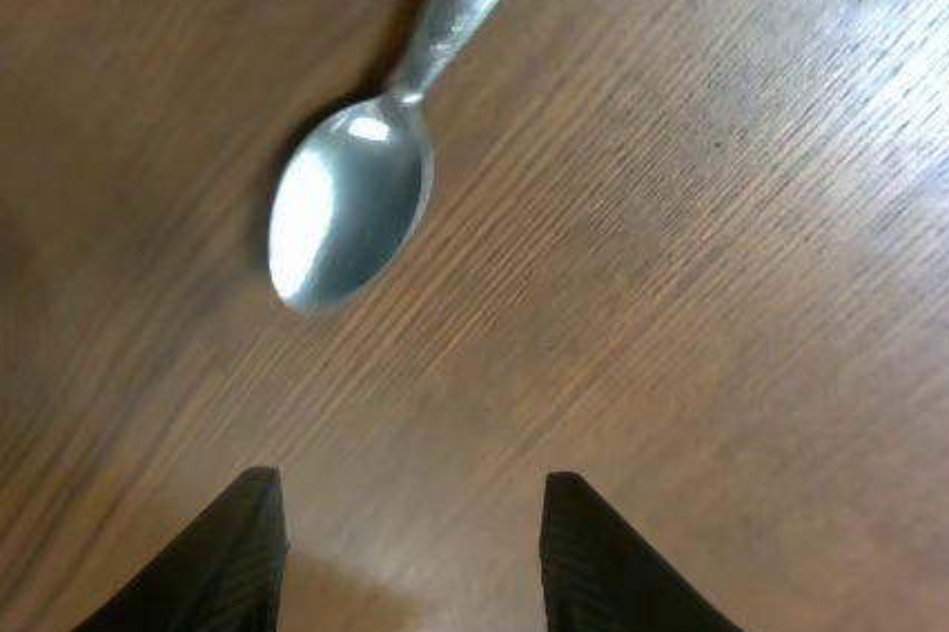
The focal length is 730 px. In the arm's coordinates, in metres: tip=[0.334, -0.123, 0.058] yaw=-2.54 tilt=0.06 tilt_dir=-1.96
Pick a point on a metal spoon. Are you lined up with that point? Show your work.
Metal spoon: at (353, 190)
Spot straight below the gripper: (390, 277)
Offset right in the image ≈ -0.007 m
Offset up in the image ≈ 0.021 m
Image right, in the arm's axes = (cos(yaw), sin(yaw)) = (cos(-2.54), sin(-2.54)) = (-0.824, -0.566)
Image up, in the arm's axes = (-sin(yaw), cos(yaw)) = (0.566, -0.824)
Move = offset right × image right + offset up × image up = -0.007 × (-0.824, -0.566) + 0.021 × (0.566, -0.824) = (0.018, -0.013) m
New position = tip + move = (0.334, -0.123) + (0.018, -0.013) = (0.352, -0.136) m
Length of the move = √(0.018² + (-0.013)²) = 0.022 m
Lined up (within 0.02 m)? 0.022 ≥ 0.02, so no
